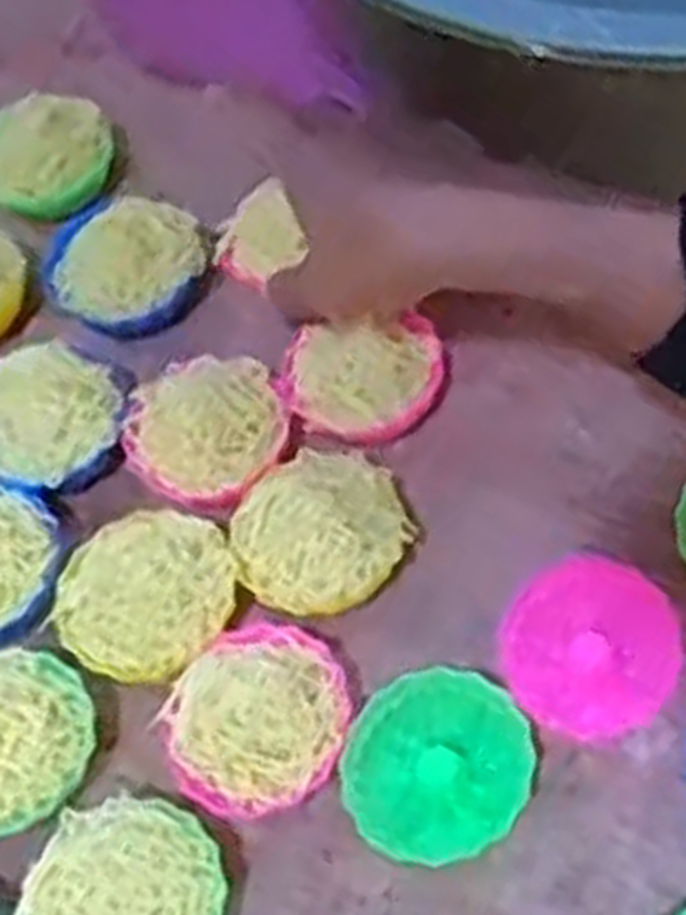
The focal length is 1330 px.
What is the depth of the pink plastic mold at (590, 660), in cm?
46.8
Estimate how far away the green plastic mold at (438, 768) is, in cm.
44.9
